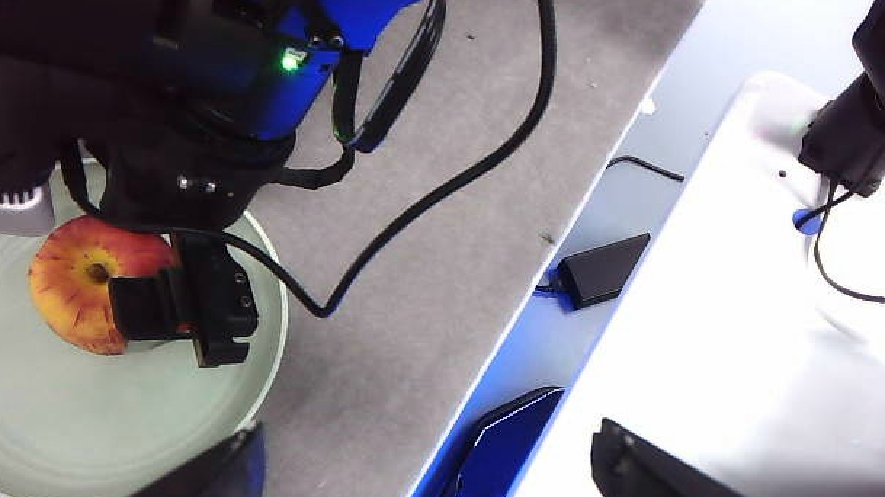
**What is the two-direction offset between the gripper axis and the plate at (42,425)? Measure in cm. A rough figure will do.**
To line the gripper up with the plate at (42,425) in its own frame, it should move 21 cm to the left and 11 cm down.

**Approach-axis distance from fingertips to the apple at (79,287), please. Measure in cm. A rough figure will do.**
20 cm or so.

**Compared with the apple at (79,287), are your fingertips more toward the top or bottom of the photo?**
The fingertips are nearer the bottom of the photo than the apple at (79,287).

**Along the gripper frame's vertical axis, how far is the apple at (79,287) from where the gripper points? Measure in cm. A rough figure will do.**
In the tool frame, the vertical correction needed to align with the apple at (79,287) is 3 cm down.

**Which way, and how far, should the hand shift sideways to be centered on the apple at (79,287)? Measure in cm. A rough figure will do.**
18 cm to the left or so.

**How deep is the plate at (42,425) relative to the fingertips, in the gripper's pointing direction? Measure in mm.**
About 200 mm along the axis.

